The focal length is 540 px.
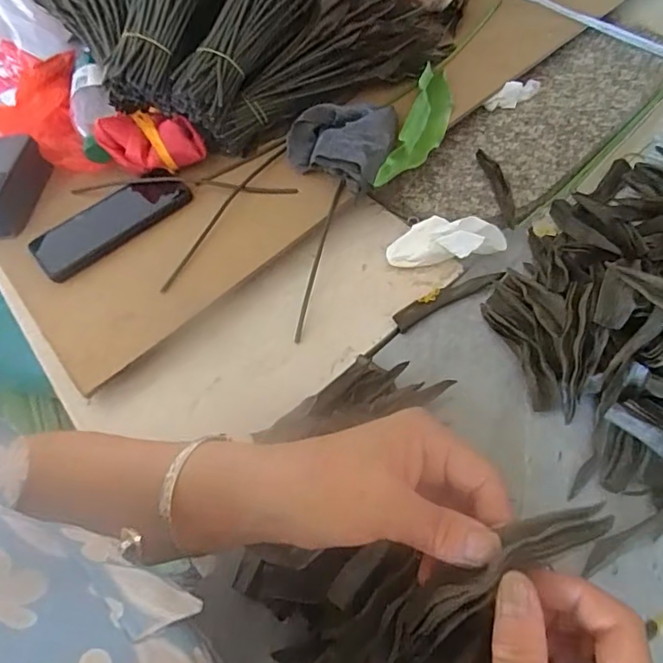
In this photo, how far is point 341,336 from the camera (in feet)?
1.641

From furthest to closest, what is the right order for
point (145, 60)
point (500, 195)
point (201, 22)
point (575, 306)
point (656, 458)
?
point (201, 22), point (145, 60), point (500, 195), point (575, 306), point (656, 458)

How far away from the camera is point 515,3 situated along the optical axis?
28.02 inches

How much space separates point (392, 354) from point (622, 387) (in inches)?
7.61

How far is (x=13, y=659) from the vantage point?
0.671ft

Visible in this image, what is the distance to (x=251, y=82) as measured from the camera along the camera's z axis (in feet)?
2.094

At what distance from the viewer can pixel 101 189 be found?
68.1cm

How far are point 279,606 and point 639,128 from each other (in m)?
0.605

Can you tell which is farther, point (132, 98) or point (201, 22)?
point (201, 22)

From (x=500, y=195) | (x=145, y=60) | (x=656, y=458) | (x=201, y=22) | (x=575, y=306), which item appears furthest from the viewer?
(x=201, y=22)

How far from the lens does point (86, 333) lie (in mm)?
552

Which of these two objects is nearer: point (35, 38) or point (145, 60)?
point (145, 60)

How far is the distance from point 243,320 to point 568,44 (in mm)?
559

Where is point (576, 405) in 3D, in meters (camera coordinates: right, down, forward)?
(0.194, 0.058, 0.411)

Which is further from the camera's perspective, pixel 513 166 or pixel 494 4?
pixel 494 4

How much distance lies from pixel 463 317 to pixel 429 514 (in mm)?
263

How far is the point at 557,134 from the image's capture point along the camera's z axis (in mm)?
577

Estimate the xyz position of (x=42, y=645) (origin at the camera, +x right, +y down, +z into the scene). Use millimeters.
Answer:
(-94, 104, 213)

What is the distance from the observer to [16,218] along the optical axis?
0.660m

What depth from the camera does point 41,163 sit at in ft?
2.288

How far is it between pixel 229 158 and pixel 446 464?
504mm

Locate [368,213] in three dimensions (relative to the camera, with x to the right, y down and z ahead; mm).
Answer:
(43, -131, 583)

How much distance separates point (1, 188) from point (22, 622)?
0.578 meters
